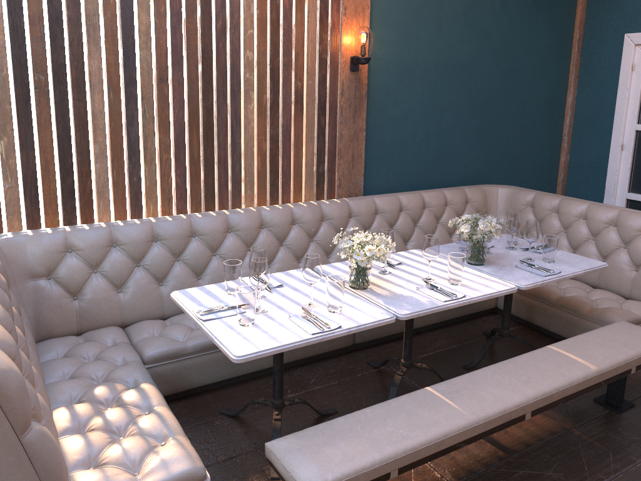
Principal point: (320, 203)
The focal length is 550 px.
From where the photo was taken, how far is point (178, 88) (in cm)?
346

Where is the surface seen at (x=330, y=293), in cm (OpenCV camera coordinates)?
(5, 40, 248)

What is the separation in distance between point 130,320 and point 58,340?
41 cm

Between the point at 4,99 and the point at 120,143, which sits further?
the point at 120,143

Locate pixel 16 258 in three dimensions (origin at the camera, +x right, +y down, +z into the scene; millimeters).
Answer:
(-1620, 298, 2953)

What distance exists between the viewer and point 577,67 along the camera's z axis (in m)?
5.46

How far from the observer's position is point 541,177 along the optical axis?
5.56 meters

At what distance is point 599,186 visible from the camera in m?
5.40

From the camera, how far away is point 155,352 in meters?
2.89

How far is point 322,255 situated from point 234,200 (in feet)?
2.39

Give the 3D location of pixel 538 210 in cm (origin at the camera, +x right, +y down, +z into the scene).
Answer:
(177, 6, 450)

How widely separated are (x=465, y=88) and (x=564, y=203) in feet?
4.17

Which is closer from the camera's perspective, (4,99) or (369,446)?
(369,446)

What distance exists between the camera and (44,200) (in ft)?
10.4

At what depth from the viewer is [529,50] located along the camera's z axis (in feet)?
16.8

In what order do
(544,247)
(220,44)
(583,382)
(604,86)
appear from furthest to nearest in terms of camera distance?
1. (604,86)
2. (220,44)
3. (544,247)
4. (583,382)

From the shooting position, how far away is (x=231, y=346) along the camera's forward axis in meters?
2.16

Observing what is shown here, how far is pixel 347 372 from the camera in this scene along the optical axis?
3325 mm

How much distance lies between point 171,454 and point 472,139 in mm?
3783

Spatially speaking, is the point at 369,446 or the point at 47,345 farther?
the point at 47,345

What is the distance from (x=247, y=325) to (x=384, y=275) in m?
0.96

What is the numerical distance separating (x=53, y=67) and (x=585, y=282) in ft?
12.6

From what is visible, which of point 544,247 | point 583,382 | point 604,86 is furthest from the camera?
point 604,86
